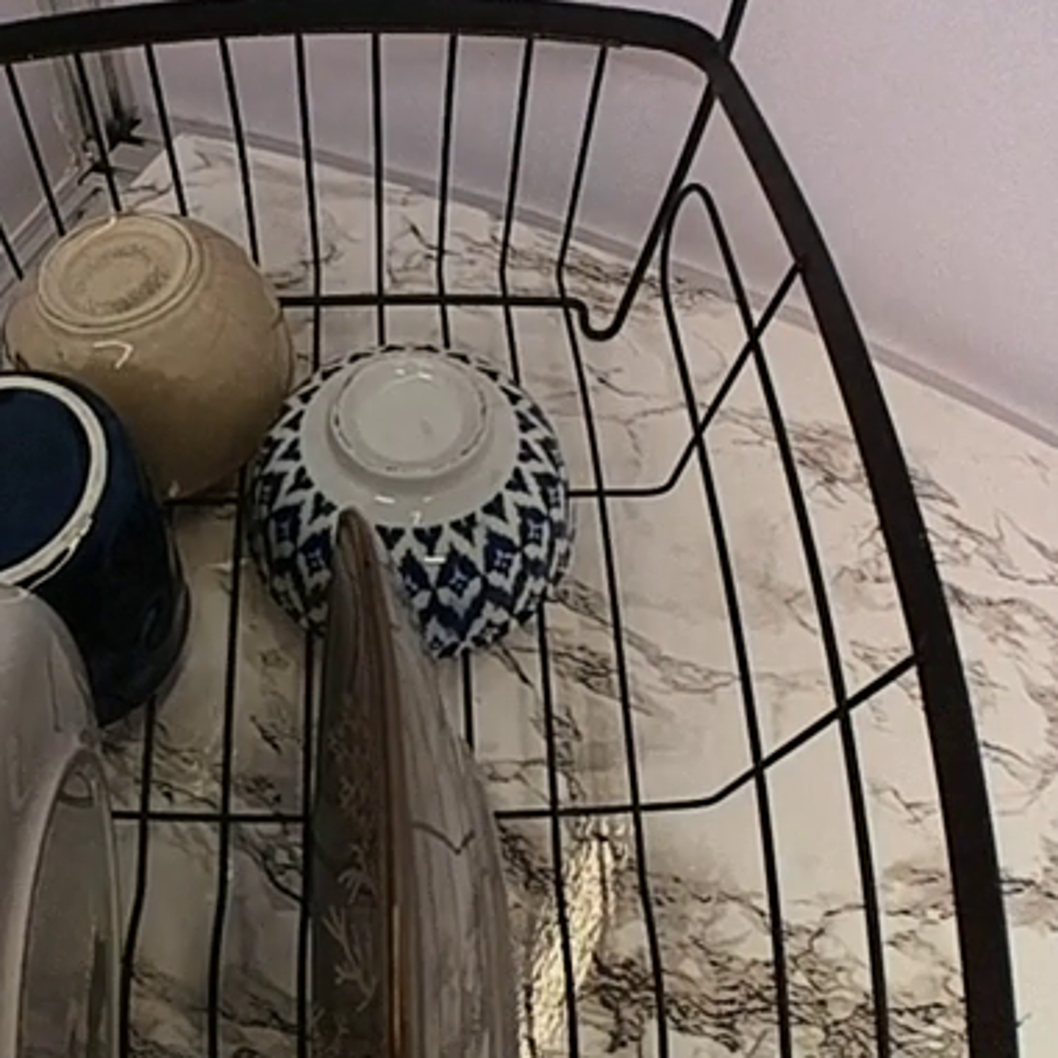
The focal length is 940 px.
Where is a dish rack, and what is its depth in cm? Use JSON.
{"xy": [520, 237], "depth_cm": 42.9}
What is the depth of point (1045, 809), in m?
0.315
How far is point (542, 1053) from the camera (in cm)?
27.9
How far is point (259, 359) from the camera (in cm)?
31.7
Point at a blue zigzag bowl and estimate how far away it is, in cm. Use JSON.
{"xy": [415, 437], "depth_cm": 28.2}
